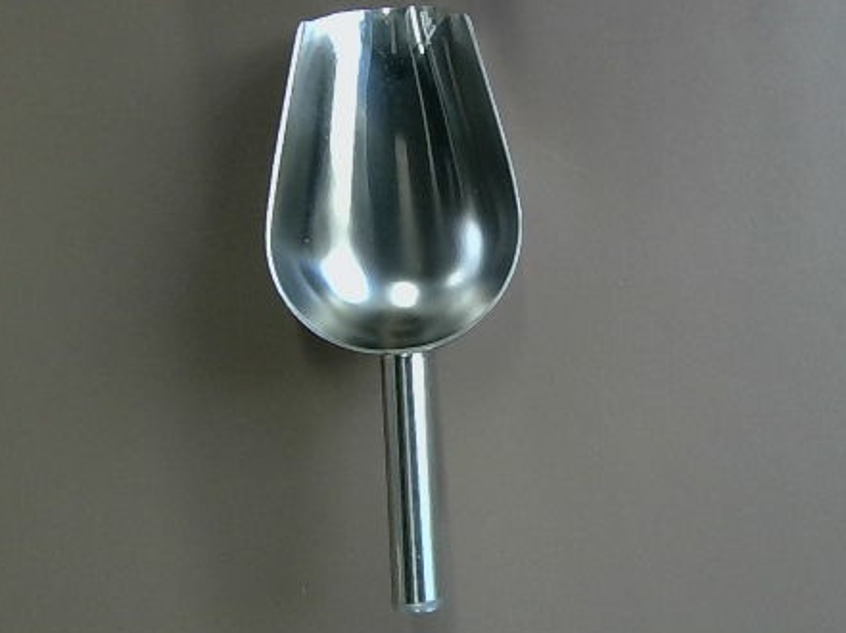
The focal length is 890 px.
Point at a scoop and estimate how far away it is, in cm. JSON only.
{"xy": [394, 206], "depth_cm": 35.5}
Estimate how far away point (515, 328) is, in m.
0.375
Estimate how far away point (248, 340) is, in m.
0.374
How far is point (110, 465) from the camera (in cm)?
37.4
